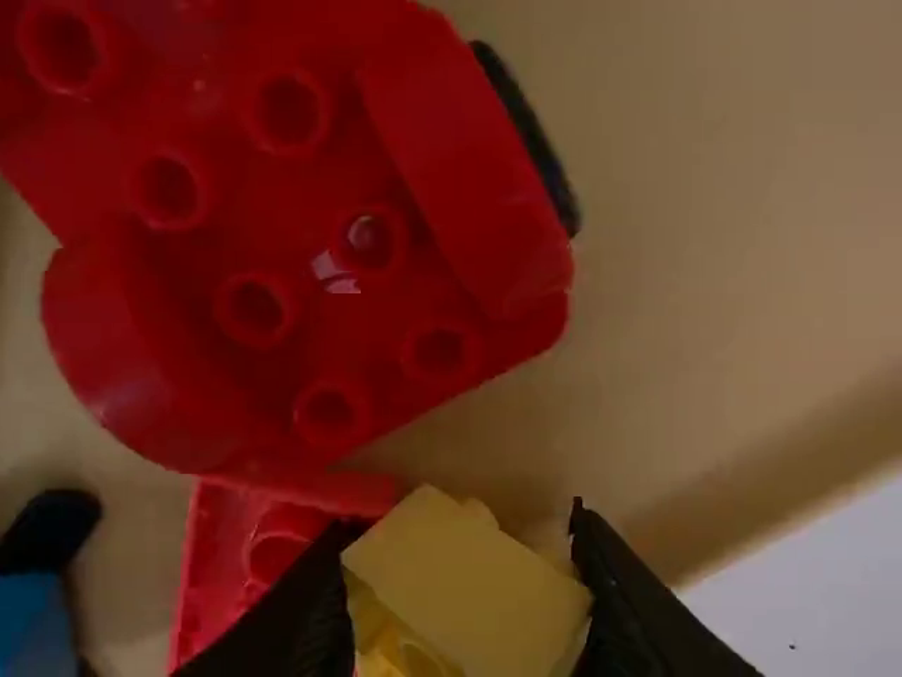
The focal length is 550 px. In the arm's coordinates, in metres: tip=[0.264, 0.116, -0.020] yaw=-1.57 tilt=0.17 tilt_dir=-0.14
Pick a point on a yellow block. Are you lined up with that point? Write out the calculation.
Yellow block: at (472, 584)
Where the gripper would land: (465, 543)
Error right in the picture: about 0.000 m
Error up in the picture: about 0.009 m (as if seen from straight overhead; perspective puts the point's pixel below the landing spot)
Picture right, in the arm's axes = (cos(yaw), sin(yaw)) = (cos(-1.57), sin(-1.57)) = (0.001, -1.000)
Picture up, in the arm's axes = (-sin(yaw), cos(yaw)) = (1.000, 0.001)
Move = error right * picture right + error up * picture up = 0.000 * (0.001, -1.000) + 0.009 * (1.000, 0.001) = (0.009, 0.000) m
New position = tip + move = (0.264, 0.116) + (0.009, 0.000) = (0.273, 0.116) m
Length of the move = sqrt(0.009^2 + 0.000^2) = 0.009 m
Lined up (within 0.02 m)? 0.009 < 0.02, so yes
